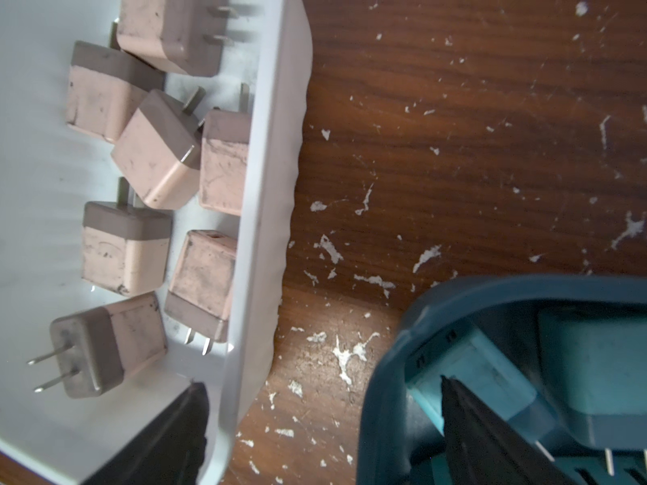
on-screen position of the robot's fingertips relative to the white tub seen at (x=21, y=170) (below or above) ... Below.
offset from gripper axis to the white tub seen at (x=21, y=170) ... Left: 16.5 centimetres, up: 5.4 centimetres.
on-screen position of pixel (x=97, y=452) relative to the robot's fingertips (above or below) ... Below.
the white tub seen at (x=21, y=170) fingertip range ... 19.5 centimetres.
